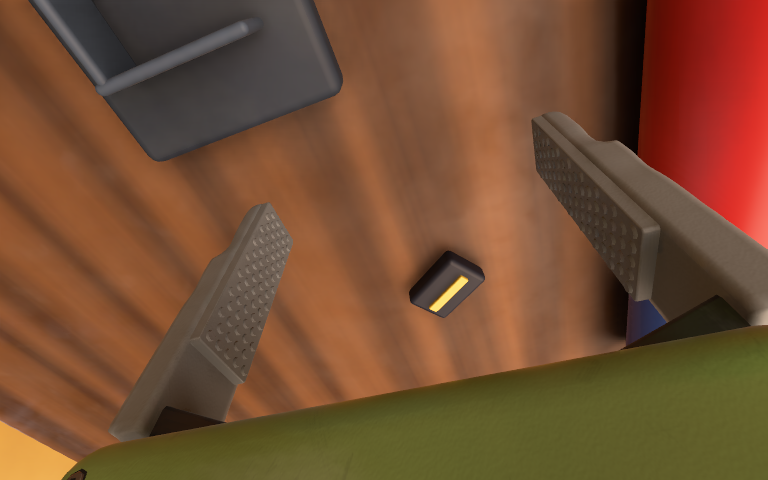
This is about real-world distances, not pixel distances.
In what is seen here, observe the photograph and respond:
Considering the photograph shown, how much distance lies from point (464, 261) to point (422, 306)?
0.123 feet

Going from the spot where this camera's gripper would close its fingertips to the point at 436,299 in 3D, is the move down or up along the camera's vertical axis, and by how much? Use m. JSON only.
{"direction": "down", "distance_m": 0.056}

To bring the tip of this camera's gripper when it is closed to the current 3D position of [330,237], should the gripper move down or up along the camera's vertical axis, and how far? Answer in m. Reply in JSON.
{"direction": "down", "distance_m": 0.020}

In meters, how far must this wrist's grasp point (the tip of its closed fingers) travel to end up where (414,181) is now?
0.04

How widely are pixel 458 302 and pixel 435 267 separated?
28 mm

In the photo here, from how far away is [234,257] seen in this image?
12.1cm

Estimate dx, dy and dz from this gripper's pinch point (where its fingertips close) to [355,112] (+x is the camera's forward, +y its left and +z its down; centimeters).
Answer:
(1.7, 1.9, -3.6)

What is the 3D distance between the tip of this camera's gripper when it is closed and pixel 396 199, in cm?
4.3

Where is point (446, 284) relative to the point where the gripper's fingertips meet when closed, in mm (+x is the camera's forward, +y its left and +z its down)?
(62, -30, 47)

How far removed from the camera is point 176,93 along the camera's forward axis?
0.14m

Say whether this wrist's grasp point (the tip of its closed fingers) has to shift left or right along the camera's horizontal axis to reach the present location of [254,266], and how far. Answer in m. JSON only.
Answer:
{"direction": "left", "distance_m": 0.051}

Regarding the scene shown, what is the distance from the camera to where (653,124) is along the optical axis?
5.38 inches

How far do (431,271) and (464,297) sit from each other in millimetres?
26

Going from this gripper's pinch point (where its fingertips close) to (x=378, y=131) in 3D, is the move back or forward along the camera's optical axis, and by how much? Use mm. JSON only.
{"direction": "forward", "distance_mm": 22}

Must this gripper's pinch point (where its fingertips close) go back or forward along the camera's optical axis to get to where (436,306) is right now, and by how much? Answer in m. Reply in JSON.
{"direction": "forward", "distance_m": 0.069}

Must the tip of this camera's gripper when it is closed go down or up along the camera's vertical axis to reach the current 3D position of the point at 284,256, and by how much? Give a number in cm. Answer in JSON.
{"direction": "down", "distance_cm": 2.8}

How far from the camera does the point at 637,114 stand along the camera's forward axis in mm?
166

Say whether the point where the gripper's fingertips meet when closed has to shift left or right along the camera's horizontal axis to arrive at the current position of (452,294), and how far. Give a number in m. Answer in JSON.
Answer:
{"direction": "right", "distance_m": 0.034}

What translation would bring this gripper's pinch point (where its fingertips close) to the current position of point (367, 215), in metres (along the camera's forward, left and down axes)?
(0.048, 0.015, 0.008)

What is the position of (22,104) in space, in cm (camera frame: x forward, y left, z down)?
(15.5, 15.6, -5.8)
